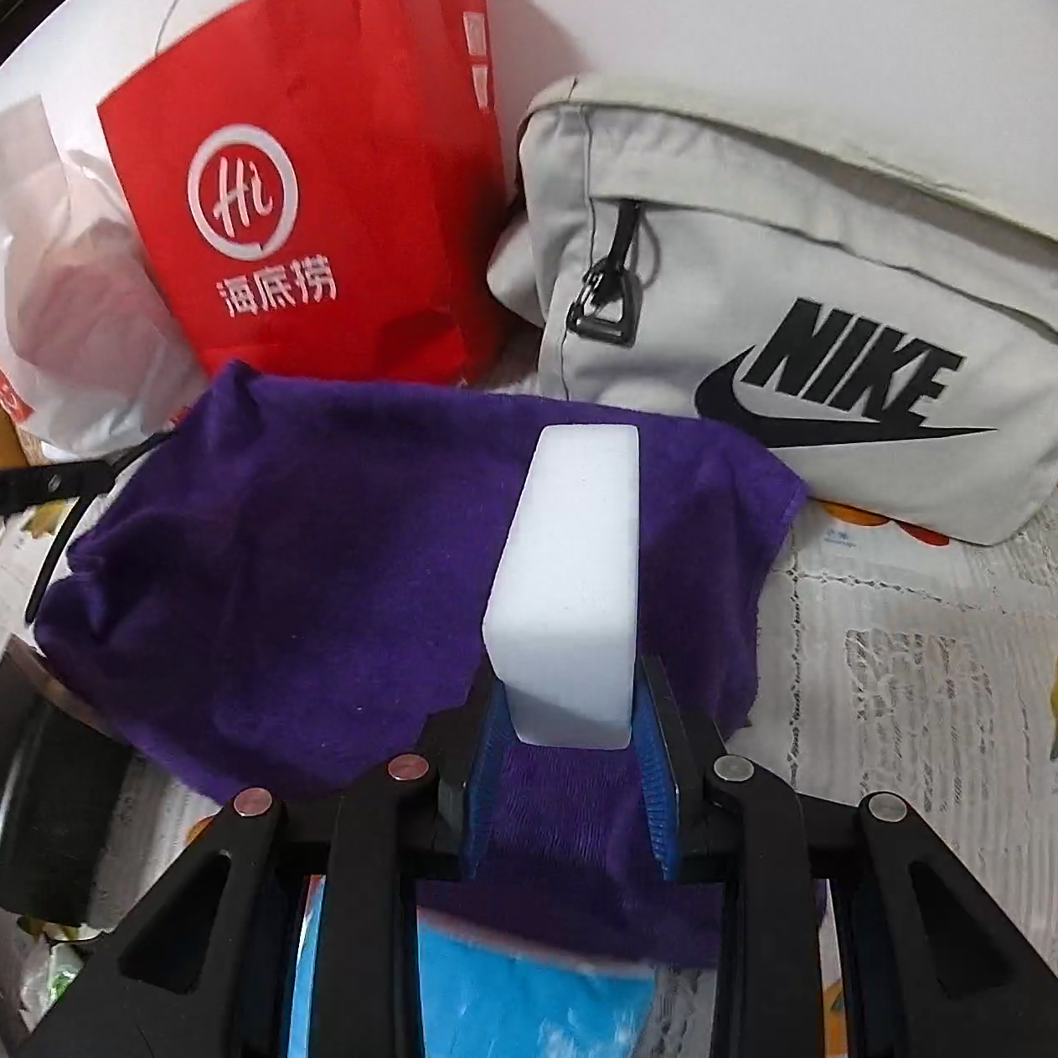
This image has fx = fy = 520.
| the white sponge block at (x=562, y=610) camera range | 0.100 meters |
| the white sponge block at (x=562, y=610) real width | 0.029 meters |
